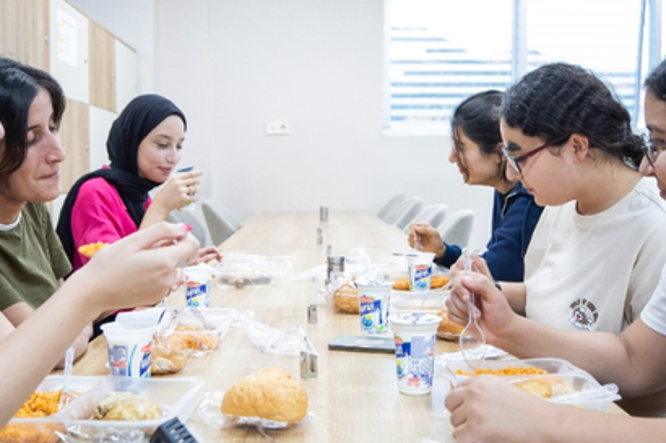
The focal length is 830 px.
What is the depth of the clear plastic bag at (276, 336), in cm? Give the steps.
Endpoints: (244, 328), (315, 348)
Physical size ≈ 14.9 cm
Apparent size = √((315 − 244)² + (348 − 328)²) = 74 px
Depth = focal length × physical size ÷ apparent size = 830 × 14.9 ÷ 74 = 167.1 cm
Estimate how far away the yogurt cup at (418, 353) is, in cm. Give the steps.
Endpoints: (415, 312), (415, 395)
Physical size ≈ 13.1 cm
Apparent size = 395 − 312 = 83 px
Depth = focal length × physical size ÷ apparent size = 830 × 13.1 ÷ 83 = 131.0 cm
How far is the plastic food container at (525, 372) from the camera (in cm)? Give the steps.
Endpoints: (434, 382), (617, 387)
Physical size ≈ 25.6 cm
Apparent size = √((617 − 434)² + (387 − 382)²) = 183 px
Depth = focal length × physical size ÷ apparent size = 830 × 25.6 ÷ 183 = 116.1 cm
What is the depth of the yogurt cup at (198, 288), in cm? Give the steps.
Endpoints: (199, 264), (199, 307)
Physical size ≈ 10.4 cm
Apparent size = 307 − 264 = 43 px
Depth = focal length × physical size ÷ apparent size = 830 × 10.4 ÷ 43 = 200.7 cm
